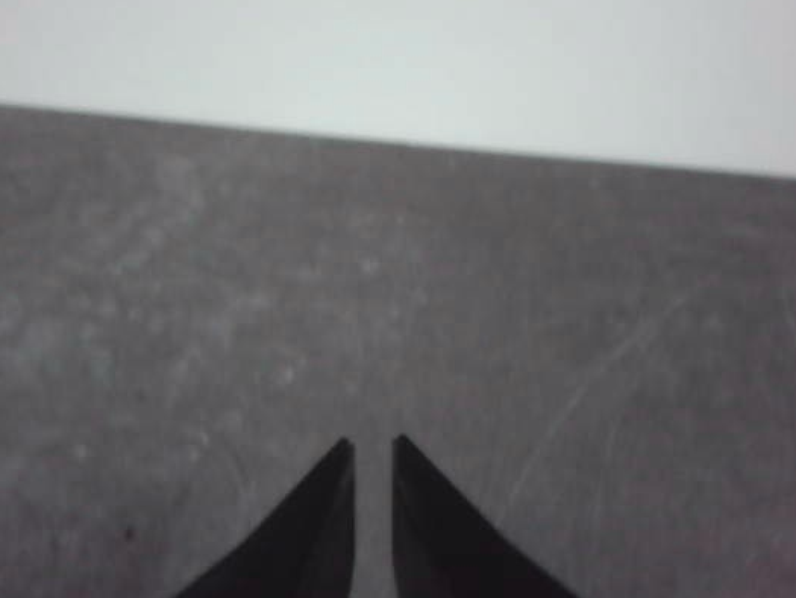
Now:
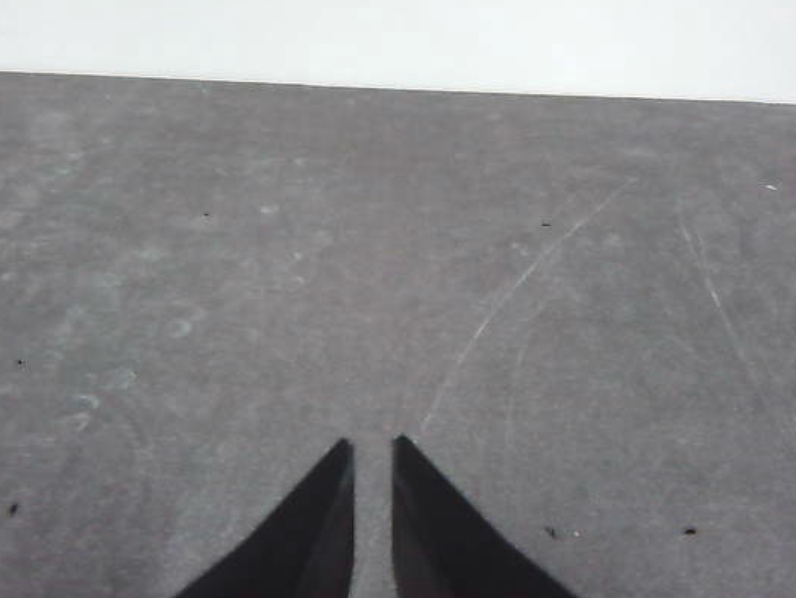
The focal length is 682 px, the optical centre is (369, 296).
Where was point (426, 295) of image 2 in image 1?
[519, 362]
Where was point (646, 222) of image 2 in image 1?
[749, 305]
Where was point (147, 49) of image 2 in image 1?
[266, 105]
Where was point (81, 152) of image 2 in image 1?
[202, 199]
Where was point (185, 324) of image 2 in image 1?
[289, 372]
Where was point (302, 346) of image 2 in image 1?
[396, 404]
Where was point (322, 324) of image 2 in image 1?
[415, 383]
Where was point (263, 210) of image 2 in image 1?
[364, 266]
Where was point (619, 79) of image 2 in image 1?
[726, 154]
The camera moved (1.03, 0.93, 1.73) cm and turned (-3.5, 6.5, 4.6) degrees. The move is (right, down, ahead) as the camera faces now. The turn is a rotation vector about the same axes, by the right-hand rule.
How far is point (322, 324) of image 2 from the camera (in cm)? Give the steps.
Match in image 1: (415, 383)
Lens distortion: small
Corrected for the turn = (415, 383) rotated by (3.5, -6.5, -4.6) degrees = (343, 340)
Disparity in x = 343 - 322 = 21 px
Pixels from centre = 343 - 369 = -26 px
Depth = (focal length × move right - pixels from centre × move ahead) / disparity = (682 × 1.03 - (-26) × 1.73) / 21 = (702.46 - (-44.98)) / 21 = 747.44 / 21 = 35.6 cm
